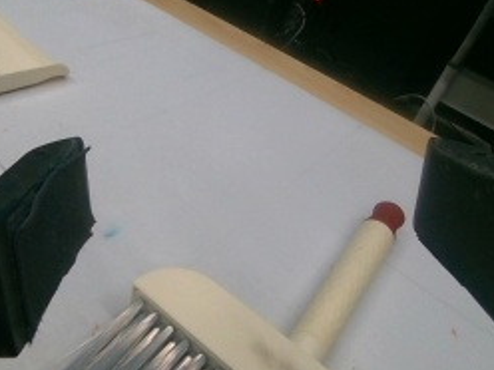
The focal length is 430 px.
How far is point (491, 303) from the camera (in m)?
0.076
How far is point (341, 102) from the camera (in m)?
0.485
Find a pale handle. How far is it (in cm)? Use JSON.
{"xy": [317, 331], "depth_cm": 21.2}
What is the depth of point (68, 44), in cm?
41.9
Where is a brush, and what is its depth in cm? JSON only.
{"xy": [188, 339], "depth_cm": 19.4}
